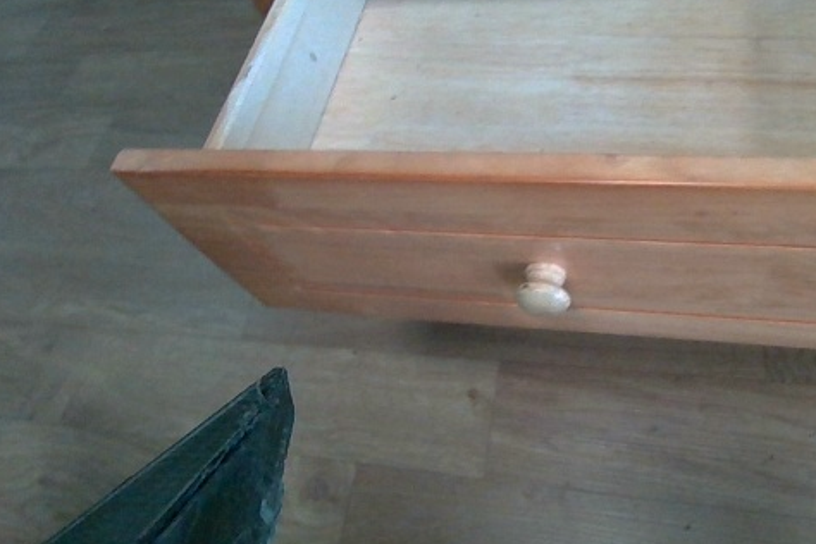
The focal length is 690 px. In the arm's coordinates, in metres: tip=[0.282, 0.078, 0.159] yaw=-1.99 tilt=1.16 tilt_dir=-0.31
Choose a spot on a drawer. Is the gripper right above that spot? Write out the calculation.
Drawer: at (384, 262)
Spot straight below the gripper: below the picture
Gap right in the picture ≈ -0.106 m
Gap up in the picture ≈ 0.143 m
Picture right, in the arm's axes = (cos(yaw), sin(yaw)) = (cos(-1.99), sin(-1.99)) = (-0.407, -0.913)
Picture up, in the arm's axes = (-sin(yaw), cos(yaw)) = (0.913, -0.407)
Move = gap right × picture right + gap up × picture up = -0.106 × (-0.407, -0.913) + 0.143 × (0.913, -0.407) = (0.174, 0.039) m
New position = tip + move = (0.282, 0.078) + (0.174, 0.039) = (0.456, 0.117) m
Length of the move = √(0.174² + 0.039²) = 0.178 m
Lined up (within 0.02 m)? 0.178 ≥ 0.02, so no
